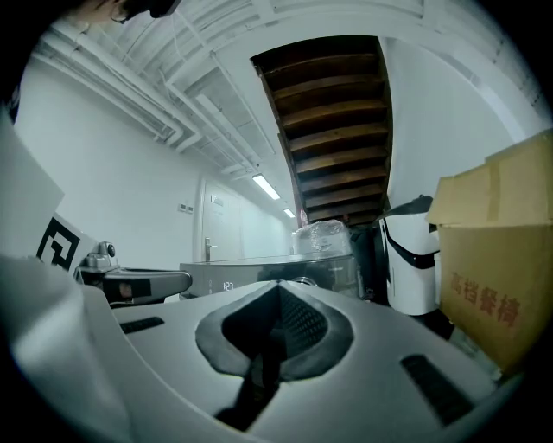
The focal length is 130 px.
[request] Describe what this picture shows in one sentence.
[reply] A fisheye view of a white-walled indoor space with a grey surface holding a dark opening in the foreground, a staircase overhead, and a cardboard box to the right.
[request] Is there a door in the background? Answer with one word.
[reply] Yes
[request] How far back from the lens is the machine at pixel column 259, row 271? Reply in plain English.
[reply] That's 0.26m.
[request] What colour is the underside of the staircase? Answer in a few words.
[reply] Dark brown
